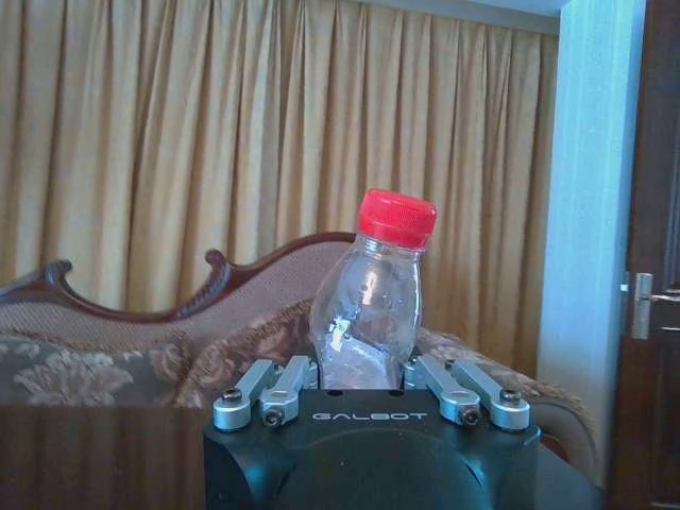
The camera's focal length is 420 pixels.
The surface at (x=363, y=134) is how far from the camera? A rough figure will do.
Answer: 2.3 m
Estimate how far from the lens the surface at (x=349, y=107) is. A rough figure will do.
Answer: 2.3 m
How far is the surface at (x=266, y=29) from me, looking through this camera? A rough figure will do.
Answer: 2.1 m
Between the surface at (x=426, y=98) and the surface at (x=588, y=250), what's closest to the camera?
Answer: The surface at (x=588, y=250)
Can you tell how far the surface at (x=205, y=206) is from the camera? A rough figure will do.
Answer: 2.1 m
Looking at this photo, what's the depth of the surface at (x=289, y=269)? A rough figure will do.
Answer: 1.7 m
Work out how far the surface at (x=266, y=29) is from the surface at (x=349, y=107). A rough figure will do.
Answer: 0.6 m
